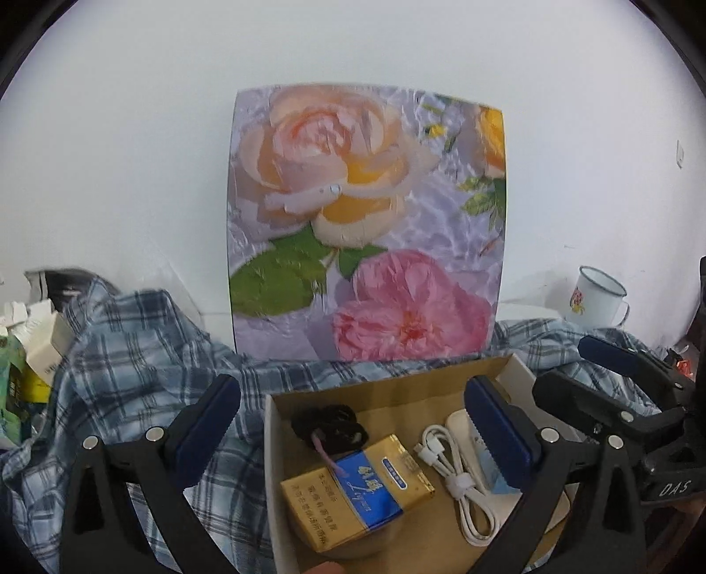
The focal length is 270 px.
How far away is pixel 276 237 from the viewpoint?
251mm

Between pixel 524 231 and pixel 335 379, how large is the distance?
36.2cm

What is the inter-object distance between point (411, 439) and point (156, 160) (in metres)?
0.418

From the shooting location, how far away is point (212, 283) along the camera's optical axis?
0.342m

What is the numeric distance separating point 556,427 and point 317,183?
0.321 metres

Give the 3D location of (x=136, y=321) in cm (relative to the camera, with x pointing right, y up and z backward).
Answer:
(-23.5, -2.5, -22.5)

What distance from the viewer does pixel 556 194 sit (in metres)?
0.333

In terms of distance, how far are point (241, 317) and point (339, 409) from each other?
14.4 cm

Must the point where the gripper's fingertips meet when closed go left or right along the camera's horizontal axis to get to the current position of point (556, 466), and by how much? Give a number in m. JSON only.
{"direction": "right", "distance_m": 0.058}

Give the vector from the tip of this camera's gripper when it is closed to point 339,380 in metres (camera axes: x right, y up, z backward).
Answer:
(-0.012, -0.046, -0.128)

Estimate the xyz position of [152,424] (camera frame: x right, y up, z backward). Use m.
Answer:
(-0.183, -0.116, -0.178)

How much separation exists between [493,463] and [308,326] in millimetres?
216

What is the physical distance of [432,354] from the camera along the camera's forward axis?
0.292 metres

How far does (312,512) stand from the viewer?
0.394 feet

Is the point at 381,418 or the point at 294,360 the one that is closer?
the point at 381,418

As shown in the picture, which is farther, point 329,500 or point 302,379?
point 302,379

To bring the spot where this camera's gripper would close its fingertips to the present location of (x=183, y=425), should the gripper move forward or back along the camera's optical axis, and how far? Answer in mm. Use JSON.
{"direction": "back", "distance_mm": 64}

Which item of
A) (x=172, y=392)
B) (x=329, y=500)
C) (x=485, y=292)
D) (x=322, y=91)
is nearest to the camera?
(x=329, y=500)

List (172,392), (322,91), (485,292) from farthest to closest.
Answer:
(485,292)
(322,91)
(172,392)

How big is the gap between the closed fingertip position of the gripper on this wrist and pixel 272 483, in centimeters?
9.4

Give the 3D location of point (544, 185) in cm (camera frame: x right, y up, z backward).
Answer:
(30.6, 18.0, -32.5)

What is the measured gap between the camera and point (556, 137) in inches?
11.11

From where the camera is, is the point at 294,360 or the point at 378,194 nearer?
the point at 378,194

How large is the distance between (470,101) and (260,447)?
403 millimetres

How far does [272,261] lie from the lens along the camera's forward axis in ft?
0.841

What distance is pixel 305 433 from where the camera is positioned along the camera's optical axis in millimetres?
185

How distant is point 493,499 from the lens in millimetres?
147
